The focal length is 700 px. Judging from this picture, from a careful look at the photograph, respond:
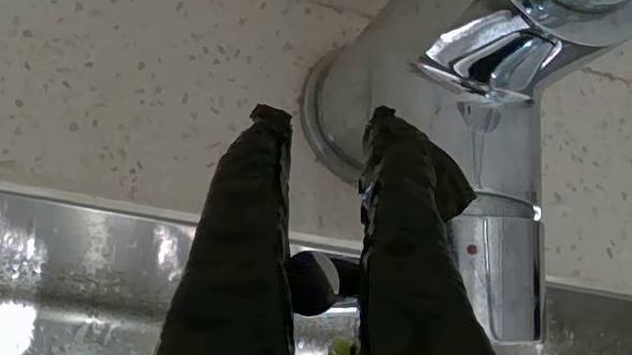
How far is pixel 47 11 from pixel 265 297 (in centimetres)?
15.9

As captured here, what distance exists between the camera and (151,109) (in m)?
0.217

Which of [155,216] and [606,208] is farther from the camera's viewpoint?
[606,208]

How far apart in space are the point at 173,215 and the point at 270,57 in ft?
0.206

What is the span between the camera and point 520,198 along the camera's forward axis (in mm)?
166

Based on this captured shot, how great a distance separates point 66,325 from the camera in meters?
0.375

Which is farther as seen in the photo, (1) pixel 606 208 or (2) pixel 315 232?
(1) pixel 606 208

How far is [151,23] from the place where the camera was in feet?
0.730

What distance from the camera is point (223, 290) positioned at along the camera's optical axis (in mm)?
92

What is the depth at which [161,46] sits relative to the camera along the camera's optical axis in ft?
0.729

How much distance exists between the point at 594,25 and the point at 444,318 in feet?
0.270

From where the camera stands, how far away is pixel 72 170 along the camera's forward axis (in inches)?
8.06

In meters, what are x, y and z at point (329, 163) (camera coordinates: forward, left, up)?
(0.226, -0.004, 0.004)

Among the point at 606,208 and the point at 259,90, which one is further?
the point at 606,208

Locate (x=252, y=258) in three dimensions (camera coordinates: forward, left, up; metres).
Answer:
(0.098, 0.009, -0.012)

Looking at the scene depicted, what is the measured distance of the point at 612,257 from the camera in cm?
26.5

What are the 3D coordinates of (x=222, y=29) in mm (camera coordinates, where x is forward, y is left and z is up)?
(230, 32, 49)

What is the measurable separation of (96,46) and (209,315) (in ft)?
0.495

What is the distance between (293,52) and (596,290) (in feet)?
0.457

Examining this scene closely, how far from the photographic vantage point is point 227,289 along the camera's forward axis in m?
0.093

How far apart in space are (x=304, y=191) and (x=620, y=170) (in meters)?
0.125
